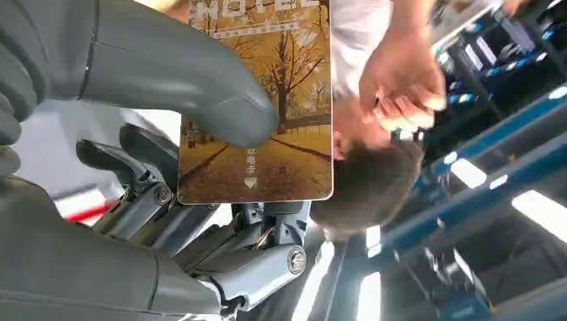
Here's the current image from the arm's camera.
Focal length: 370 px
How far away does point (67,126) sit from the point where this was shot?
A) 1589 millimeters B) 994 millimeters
A
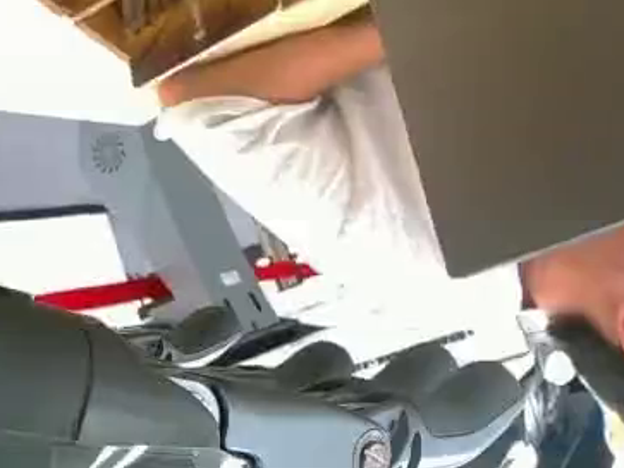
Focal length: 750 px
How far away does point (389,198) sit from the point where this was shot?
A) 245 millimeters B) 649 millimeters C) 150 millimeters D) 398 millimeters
B
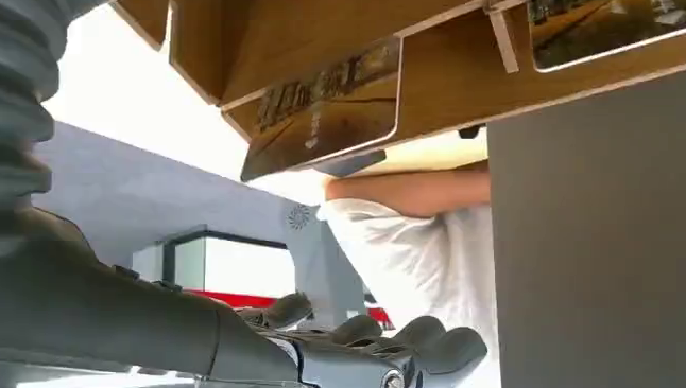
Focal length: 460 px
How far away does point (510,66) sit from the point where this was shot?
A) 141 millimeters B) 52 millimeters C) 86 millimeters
A
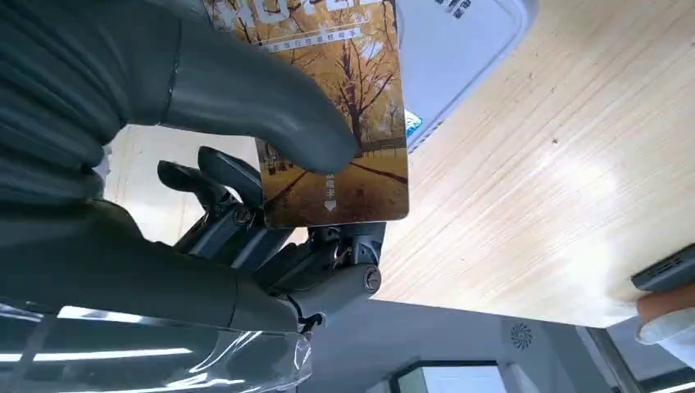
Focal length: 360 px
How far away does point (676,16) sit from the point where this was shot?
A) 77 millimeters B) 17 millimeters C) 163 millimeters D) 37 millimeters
C
